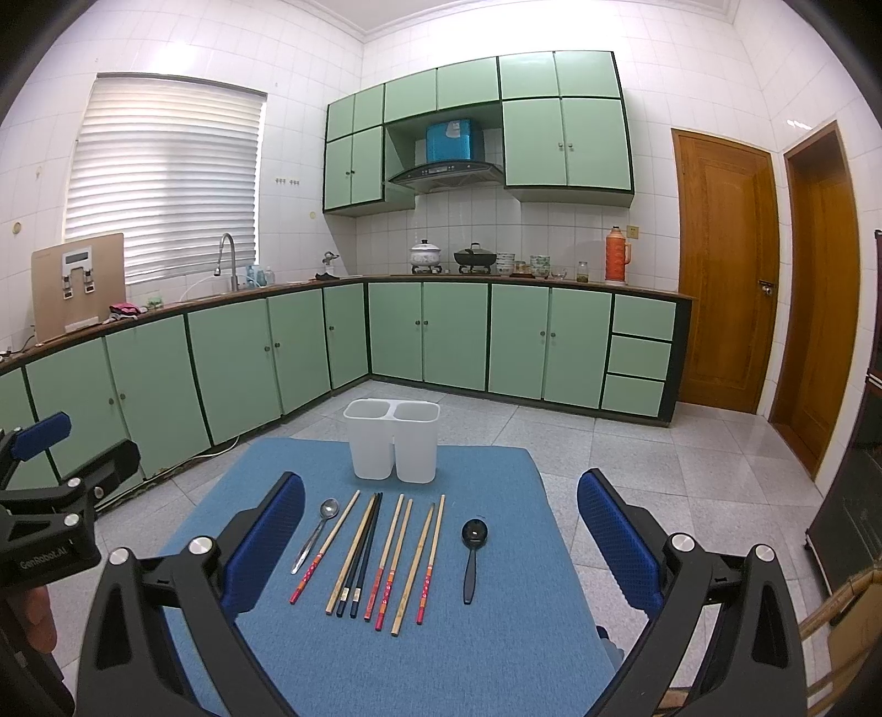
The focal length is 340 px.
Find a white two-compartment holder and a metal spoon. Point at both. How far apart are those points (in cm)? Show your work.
White two-compartment holder: pixel (390, 432), depth ≈ 52.6 cm
Metal spoon: pixel (329, 509), depth ≈ 46.9 cm
Difference across the image ≈ 14.6 cm
Depth difference = 52.6 − 46.9 = 5.7 cm
Total distance = √(difference across the image² + depth difference²) = √(14.6² + 5.7²) = 15.7 cm
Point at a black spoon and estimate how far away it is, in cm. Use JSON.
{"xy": [476, 529], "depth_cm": 42.7}
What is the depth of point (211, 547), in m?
0.062
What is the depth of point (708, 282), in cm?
176.5
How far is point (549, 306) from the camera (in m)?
1.851
